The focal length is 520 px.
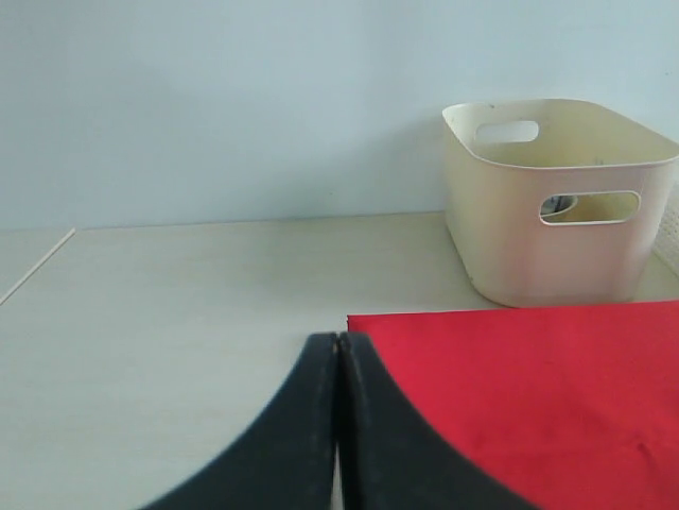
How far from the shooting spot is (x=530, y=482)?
0.315 meters

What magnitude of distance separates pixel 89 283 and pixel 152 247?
9.0 cm

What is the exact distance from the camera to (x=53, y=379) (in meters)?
0.429

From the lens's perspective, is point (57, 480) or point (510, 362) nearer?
point (57, 480)

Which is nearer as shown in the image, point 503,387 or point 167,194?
point 503,387

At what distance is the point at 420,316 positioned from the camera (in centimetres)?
46.3

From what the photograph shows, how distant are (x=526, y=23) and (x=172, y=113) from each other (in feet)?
1.353

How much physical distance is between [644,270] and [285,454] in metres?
0.510

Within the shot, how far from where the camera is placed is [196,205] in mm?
670

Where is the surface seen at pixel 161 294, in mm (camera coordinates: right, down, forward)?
(-179, 65, 535)

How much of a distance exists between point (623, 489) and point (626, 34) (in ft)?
1.606

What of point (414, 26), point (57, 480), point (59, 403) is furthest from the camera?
point (414, 26)

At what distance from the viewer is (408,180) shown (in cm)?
66.3

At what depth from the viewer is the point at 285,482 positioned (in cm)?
6.3

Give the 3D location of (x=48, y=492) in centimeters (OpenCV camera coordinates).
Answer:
(-18.3, 16.5, 33.3)

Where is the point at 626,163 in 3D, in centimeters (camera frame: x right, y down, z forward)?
(28.4, -6.7, 51.8)

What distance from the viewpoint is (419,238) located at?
619 mm

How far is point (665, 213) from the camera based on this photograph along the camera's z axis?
53.7 cm

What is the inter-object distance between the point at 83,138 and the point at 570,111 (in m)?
0.574

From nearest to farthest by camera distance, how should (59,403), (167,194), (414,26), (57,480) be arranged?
(57,480) → (59,403) → (414,26) → (167,194)

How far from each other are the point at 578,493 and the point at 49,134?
24.90 inches

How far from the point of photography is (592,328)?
0.439m

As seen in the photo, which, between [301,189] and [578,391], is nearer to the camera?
[578,391]
